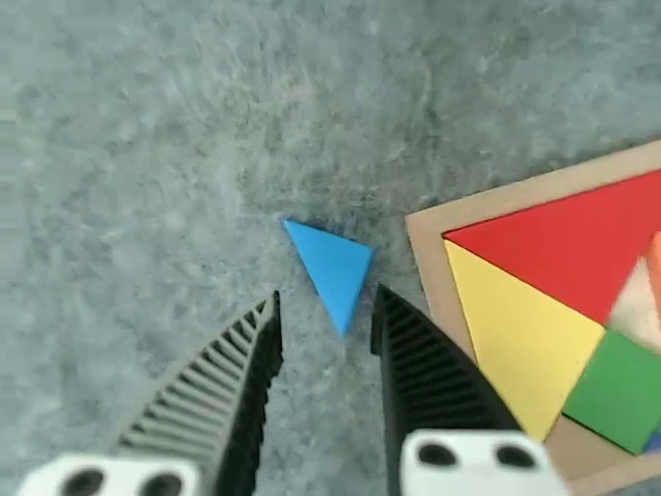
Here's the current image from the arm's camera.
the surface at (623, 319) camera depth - 17.9 centimeters
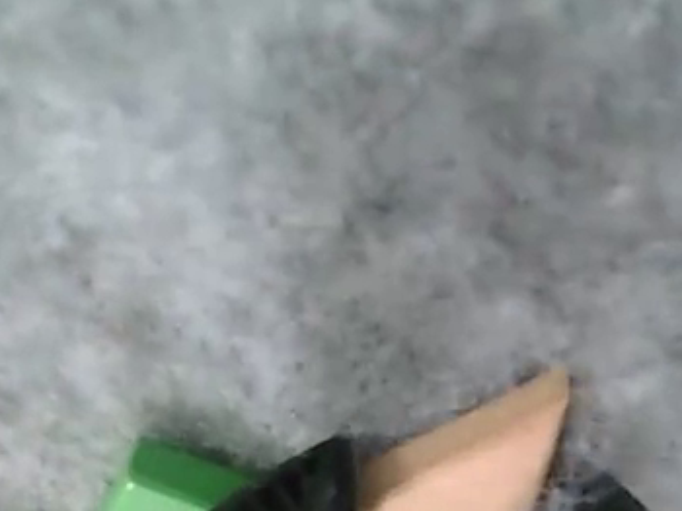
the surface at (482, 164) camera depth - 8.5 centimeters
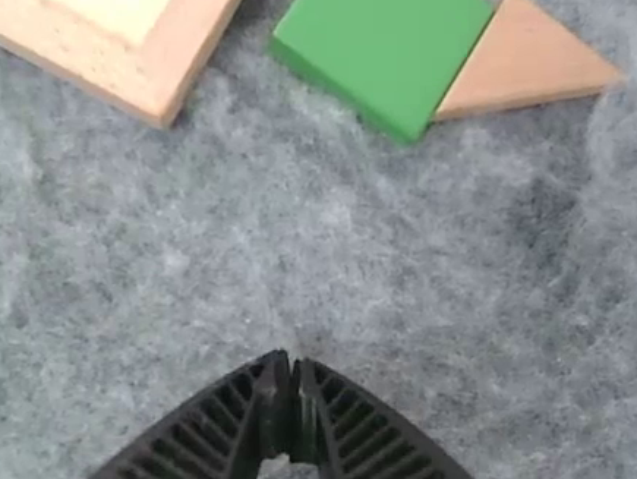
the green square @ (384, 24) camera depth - 13.6 centimeters
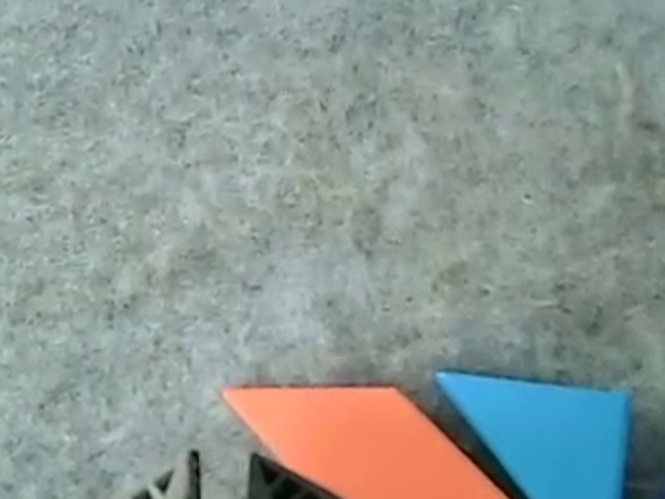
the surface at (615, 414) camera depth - 15.0 centimeters
